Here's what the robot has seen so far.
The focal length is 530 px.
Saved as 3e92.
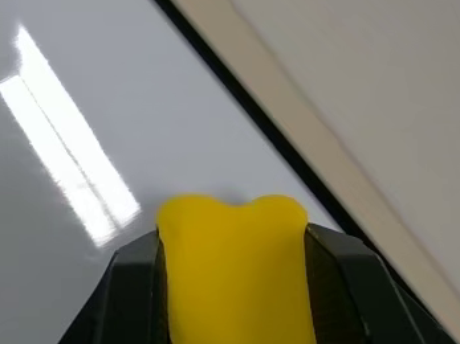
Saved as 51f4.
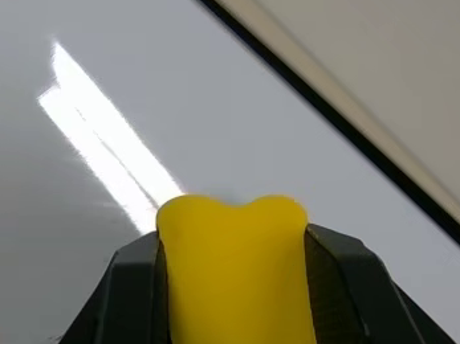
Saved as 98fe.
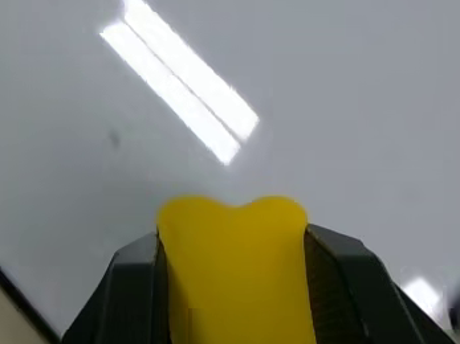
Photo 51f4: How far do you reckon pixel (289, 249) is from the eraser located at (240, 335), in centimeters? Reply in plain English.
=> It comes to 1.9cm.
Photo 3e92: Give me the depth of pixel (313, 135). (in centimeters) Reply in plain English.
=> Somewhere near 12.3cm.
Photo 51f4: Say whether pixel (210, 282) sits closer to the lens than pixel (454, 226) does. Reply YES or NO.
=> YES.
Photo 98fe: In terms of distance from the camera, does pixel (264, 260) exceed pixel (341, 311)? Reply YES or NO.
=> YES.
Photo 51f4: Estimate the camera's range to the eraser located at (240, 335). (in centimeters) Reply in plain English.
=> It's 8.6cm away.
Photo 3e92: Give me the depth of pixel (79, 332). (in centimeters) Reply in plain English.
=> The camera is 6.7cm from pixel (79, 332).
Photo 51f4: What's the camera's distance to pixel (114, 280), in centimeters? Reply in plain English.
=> Maybe 7.5cm.
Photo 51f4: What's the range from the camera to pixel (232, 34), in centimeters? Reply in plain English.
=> About 13.7cm.
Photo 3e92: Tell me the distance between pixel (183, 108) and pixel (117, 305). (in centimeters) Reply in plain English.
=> It's about 5.6cm.
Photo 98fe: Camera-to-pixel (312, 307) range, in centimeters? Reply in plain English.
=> Depth: 9.2cm.
